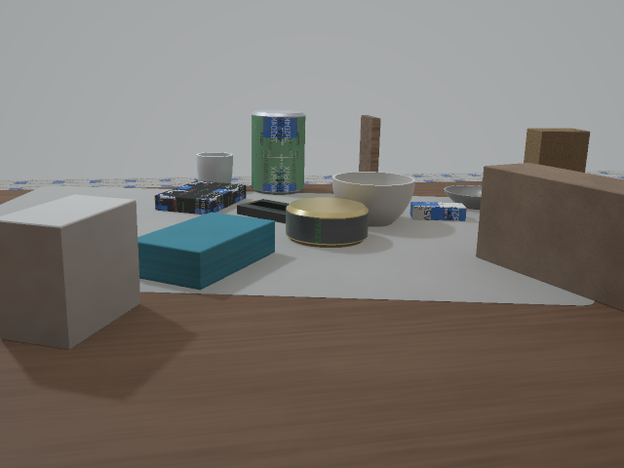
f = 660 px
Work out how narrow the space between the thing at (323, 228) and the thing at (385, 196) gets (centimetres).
0.6

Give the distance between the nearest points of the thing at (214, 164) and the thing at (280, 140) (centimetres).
2.6

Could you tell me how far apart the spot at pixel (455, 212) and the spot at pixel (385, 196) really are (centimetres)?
11.1

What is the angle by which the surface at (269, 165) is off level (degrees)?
90

